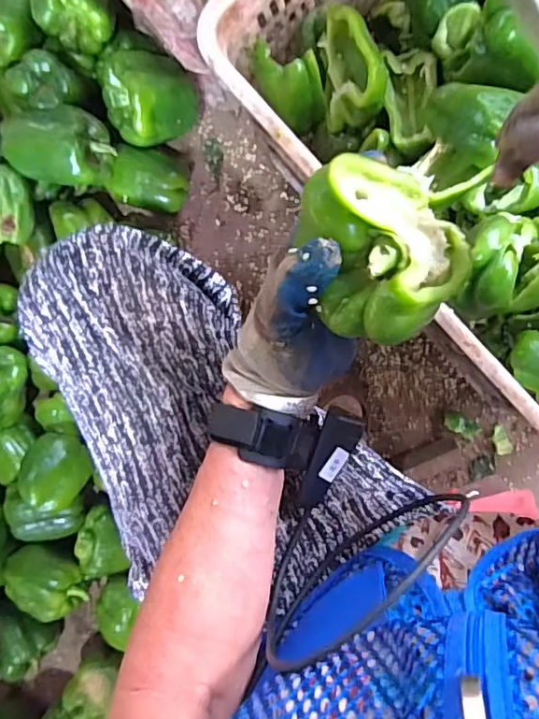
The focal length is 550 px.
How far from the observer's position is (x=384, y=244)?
28.9 cm

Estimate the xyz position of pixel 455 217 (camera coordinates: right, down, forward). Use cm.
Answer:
(19.7, -14.7, 55.5)

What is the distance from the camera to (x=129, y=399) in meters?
0.405

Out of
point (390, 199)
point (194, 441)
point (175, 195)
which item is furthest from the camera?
point (175, 195)

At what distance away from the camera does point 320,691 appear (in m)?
0.245

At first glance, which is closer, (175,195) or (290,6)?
(290,6)

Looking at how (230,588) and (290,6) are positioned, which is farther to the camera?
(290,6)

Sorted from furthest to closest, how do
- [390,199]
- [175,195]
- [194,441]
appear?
1. [175,195]
2. [194,441]
3. [390,199]

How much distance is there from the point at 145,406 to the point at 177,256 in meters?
0.134

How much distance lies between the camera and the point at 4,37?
728 mm

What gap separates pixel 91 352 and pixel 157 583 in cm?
16.5

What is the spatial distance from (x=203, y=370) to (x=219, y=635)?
0.599ft

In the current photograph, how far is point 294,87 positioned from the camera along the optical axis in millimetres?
547

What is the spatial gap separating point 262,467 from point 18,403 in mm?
528

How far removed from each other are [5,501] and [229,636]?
548 mm

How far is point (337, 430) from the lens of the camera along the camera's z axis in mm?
383

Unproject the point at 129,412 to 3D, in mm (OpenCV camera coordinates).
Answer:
(-94, 38, 404)

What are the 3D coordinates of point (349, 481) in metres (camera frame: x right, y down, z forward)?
(0.071, 0.103, 0.456)

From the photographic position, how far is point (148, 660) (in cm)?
33.1

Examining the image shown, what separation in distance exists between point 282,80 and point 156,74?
0.796 ft

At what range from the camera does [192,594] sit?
33.9cm

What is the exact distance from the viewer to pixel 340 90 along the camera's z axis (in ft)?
1.841
